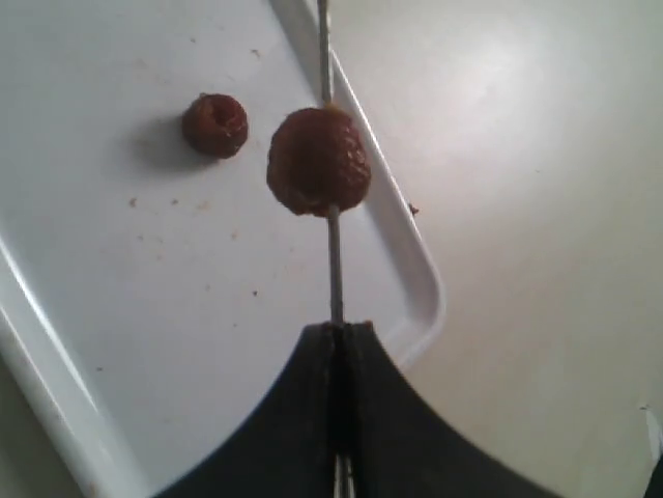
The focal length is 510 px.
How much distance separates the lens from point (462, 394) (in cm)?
29.7

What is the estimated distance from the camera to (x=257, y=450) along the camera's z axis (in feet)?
0.228

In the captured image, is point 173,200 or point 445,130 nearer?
point 173,200

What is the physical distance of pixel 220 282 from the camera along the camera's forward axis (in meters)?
0.223

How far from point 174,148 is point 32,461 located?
0.127m

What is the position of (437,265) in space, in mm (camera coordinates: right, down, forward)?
(65, 24, 307)

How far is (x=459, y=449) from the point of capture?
0.068 metres

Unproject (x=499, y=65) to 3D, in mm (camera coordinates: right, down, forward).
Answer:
(129, -121, 389)

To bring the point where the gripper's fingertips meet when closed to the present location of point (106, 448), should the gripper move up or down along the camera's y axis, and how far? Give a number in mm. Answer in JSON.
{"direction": "down", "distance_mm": 48}

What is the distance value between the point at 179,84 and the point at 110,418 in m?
0.141

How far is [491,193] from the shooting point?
351mm

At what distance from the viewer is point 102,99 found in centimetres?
20.9

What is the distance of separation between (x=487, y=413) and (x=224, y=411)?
0.169 meters

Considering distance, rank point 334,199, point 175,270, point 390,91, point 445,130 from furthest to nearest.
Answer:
point 445,130
point 390,91
point 175,270
point 334,199

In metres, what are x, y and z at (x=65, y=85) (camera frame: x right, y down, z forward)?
(-0.104, -0.055, 0.202)

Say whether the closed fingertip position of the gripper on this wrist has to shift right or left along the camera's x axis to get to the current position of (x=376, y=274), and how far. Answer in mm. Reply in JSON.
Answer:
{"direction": "right", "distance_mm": 24}

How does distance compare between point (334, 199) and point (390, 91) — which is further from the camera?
point (390, 91)

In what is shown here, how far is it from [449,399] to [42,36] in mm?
264

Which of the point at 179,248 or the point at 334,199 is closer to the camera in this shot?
the point at 334,199

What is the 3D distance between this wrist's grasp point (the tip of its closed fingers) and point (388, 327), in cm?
15.8

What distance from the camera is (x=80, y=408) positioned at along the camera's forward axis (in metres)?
0.182

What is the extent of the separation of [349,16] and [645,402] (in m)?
0.374

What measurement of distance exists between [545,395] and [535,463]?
0.043 m

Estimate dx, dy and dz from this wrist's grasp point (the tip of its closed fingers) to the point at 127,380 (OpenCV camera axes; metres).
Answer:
(-0.078, 0.026, 0.075)

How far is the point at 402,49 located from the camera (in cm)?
32.7

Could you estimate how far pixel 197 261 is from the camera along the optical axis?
0.219m

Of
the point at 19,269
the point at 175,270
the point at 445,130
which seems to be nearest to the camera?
the point at 19,269
